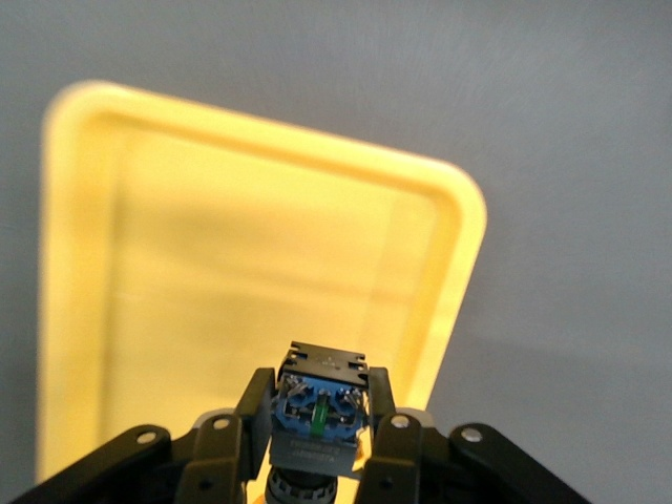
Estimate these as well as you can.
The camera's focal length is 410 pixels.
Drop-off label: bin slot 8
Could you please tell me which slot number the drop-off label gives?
Slot 8
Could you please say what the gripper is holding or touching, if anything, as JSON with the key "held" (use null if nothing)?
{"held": "black and blue electrical component"}
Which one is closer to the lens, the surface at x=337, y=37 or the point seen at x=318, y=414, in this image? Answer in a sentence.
Comparing the surface at x=337, y=37 with the point seen at x=318, y=414, the nearer to the camera is the point seen at x=318, y=414.
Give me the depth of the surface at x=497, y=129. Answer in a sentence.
Looking through the camera, the surface at x=497, y=129 is about 25.6 centimetres away.
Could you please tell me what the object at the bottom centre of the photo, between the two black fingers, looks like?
A small black and blue electrical component
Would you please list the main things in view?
Gripper fingers, yellow tray, electrical part, grey surface
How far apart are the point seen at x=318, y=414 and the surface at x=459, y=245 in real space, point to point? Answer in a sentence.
The point seen at x=318, y=414 and the surface at x=459, y=245 are 14.6 centimetres apart.
